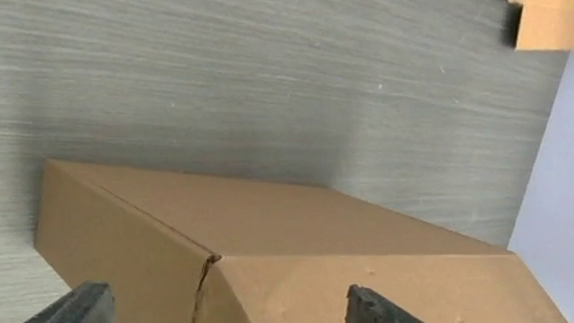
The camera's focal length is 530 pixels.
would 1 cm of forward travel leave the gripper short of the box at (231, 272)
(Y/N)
Y
